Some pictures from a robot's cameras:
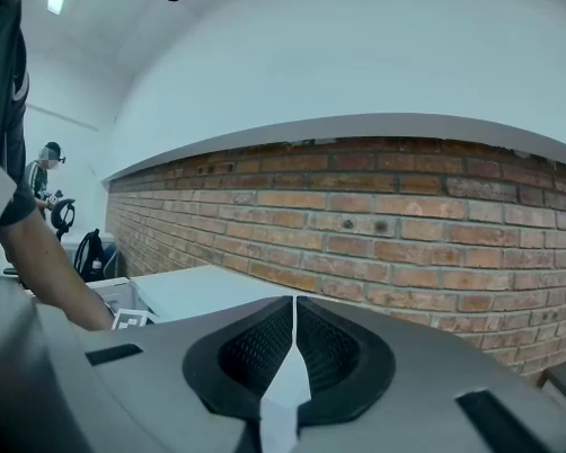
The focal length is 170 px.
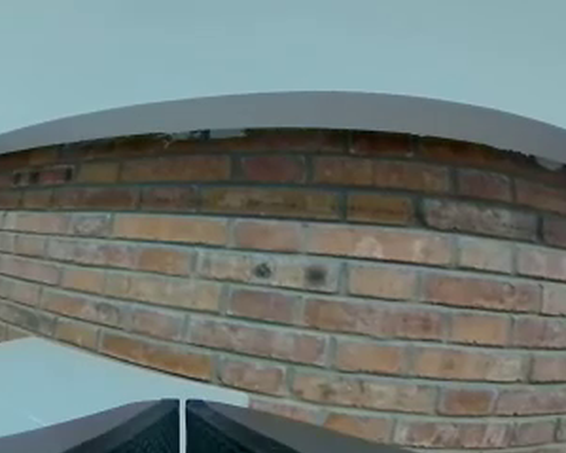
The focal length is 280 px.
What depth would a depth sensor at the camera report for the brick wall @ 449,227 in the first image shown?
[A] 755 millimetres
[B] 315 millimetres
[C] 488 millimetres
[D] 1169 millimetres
B
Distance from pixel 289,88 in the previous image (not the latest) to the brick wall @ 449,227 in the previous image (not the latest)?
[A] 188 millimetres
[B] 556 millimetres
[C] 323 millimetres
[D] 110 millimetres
B
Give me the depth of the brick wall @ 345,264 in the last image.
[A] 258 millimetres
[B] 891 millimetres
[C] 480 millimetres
C
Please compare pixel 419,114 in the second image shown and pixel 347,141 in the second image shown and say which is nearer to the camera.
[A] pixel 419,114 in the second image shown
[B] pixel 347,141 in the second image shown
A
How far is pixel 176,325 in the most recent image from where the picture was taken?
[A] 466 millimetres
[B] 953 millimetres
A
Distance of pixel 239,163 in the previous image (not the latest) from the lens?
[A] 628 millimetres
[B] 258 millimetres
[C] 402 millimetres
A
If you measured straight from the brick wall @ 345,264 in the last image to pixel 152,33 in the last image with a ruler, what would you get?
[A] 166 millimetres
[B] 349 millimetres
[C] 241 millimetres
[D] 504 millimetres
D
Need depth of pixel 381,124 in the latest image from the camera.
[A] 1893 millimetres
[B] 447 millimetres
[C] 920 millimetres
B
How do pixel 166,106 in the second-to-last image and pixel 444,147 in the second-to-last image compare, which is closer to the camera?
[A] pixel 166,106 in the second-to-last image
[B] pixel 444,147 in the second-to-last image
B
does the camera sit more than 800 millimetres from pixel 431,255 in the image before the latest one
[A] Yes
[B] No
B
